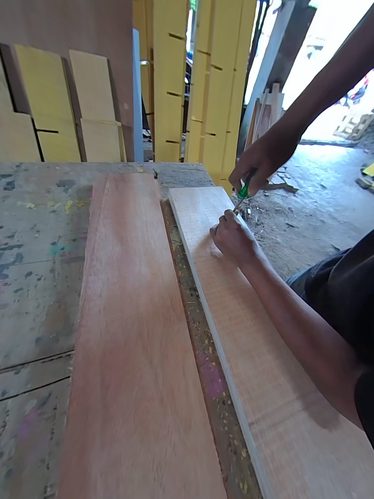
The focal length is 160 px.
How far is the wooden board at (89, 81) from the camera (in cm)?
99.5
